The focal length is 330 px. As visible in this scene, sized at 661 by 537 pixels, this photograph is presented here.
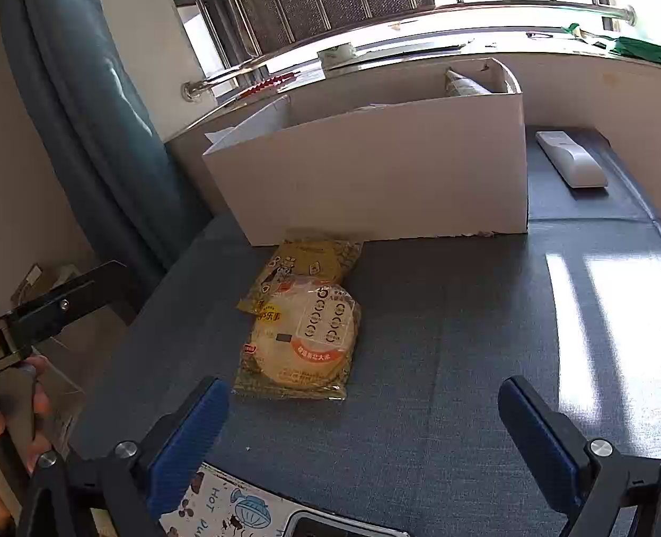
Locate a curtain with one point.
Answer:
[86, 94]

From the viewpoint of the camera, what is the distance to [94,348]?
838 millimetres

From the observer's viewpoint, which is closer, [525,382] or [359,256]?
[525,382]

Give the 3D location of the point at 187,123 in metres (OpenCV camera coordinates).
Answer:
(-0.411, -0.413, 0.800)

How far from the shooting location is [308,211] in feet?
0.979

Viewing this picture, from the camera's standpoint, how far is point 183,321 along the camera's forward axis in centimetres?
30.6

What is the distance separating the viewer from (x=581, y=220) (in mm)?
222

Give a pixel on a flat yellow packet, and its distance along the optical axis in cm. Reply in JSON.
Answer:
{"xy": [308, 258], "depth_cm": 27.8}

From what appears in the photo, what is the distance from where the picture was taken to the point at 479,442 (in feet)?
0.456

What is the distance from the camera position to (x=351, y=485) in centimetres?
14.5

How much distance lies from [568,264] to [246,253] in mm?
314

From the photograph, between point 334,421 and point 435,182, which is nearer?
point 334,421

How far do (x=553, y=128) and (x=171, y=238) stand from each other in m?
0.792

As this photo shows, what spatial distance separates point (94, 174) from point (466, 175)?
759mm

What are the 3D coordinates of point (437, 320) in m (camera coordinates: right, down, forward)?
(0.071, 0.034, 0.208)

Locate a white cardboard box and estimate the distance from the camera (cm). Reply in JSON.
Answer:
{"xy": [382, 178], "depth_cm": 24.8}

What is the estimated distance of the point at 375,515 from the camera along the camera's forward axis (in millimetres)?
129

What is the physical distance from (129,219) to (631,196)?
904mm

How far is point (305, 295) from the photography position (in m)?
0.225

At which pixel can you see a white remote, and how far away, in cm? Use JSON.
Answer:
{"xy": [571, 157], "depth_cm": 25.6}

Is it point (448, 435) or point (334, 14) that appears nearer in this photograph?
point (448, 435)
